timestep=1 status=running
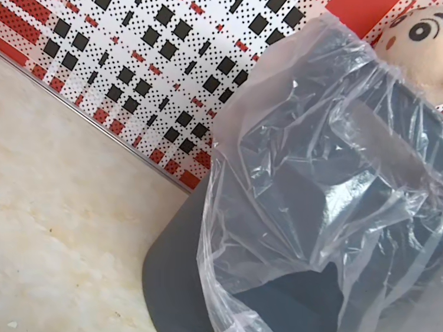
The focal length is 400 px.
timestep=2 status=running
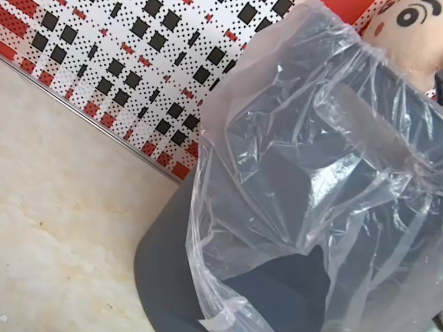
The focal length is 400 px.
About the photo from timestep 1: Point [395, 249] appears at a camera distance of 26 centimetres.
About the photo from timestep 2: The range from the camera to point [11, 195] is 37 centimetres.
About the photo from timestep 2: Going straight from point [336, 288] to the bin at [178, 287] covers 14 centimetres.
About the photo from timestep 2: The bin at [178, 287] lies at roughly 35 centimetres from the camera.
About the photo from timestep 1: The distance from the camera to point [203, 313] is 34 centimetres.
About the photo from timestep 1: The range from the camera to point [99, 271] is 38 centimetres.
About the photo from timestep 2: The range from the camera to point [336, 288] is 28 centimetres.
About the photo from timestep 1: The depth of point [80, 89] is 60 centimetres.
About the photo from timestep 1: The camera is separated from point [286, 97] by 28 centimetres.
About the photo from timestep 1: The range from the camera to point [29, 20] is 54 centimetres.
